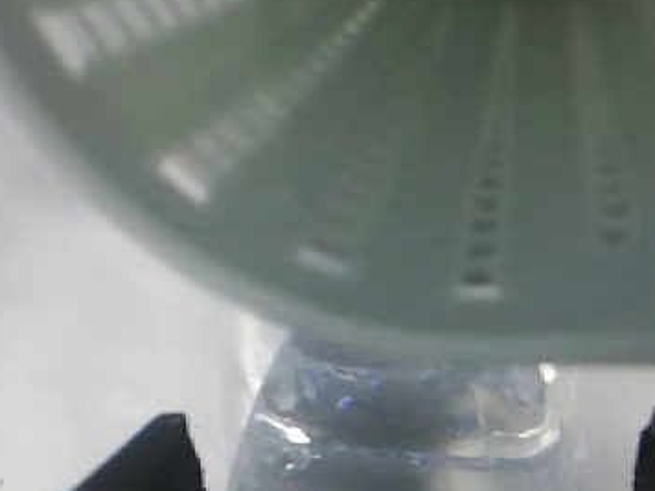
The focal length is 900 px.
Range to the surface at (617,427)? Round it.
Roughly 16 centimetres from the viewpoint.
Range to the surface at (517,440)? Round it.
Roughly 16 centimetres from the viewpoint.
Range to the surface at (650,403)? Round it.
Roughly 16 centimetres from the viewpoint.
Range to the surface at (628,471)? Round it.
Roughly 16 centimetres from the viewpoint.
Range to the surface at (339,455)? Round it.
Roughly 17 centimetres from the viewpoint.
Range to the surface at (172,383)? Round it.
Roughly 18 centimetres from the viewpoint.
